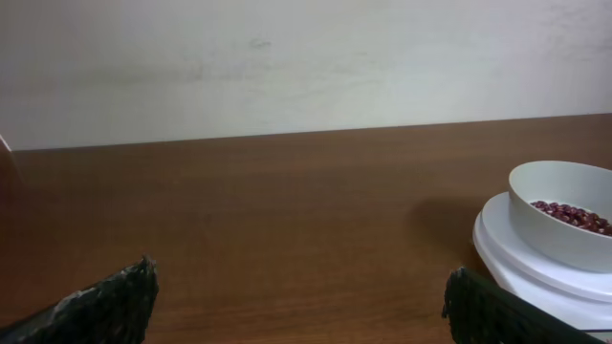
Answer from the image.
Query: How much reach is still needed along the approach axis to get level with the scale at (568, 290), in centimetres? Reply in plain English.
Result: Along where the gripper points, the separation between its tips and the scale at (568, 290) is 11.3 centimetres.
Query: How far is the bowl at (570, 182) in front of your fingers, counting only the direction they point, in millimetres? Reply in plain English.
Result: The forward distance from the fingertips along the gripper's axis to the bowl at (570, 182) is 208 millimetres.
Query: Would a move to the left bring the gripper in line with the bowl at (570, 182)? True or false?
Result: False.
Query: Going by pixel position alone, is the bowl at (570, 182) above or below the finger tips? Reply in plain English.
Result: In the photo, the bowl at (570, 182) is above the finger tips.
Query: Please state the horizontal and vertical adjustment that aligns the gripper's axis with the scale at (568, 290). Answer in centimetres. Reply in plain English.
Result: To center the scale at (568, 290) on the tool axis, the gripper moves 21.4 centimetres right and 12.5 centimetres down.
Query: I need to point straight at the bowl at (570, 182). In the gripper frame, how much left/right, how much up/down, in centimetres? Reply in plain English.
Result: To center the bowl at (570, 182) on the tool axis, the gripper moves 27.0 centimetres right and 7.6 centimetres down.
